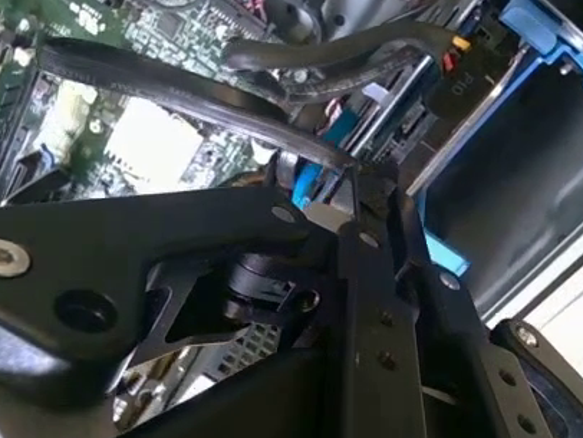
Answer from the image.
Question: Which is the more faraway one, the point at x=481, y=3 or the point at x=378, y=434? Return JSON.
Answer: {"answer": "point at x=481, y=3"}

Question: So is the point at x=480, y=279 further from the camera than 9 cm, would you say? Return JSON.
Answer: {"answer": true}

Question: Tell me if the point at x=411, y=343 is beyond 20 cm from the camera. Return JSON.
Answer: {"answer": false}

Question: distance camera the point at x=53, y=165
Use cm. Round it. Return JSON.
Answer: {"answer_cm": 36}

